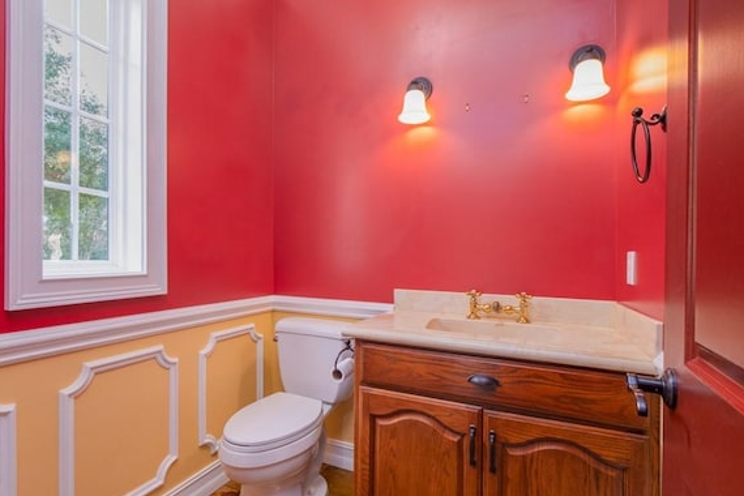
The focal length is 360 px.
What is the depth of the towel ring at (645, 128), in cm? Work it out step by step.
Edge pixels: (642, 108), (638, 182)
Real size ≈ 20.1 cm
Size in pixels = √((642 − 638)² + (182 − 108)²) = 74 px
Distance = focal length × real size ÷ size in pixels = 360 × 20.1 ÷ 74 = 97.8 cm
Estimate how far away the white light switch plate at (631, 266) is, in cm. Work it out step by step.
Edge pixels: (631, 250), (631, 286)
Real size ≈ 13.0 cm
Size in pixels = 286 − 250 = 36 px
Distance = focal length × real size ÷ size in pixels = 360 × 13.0 ÷ 36 = 130.0 cm
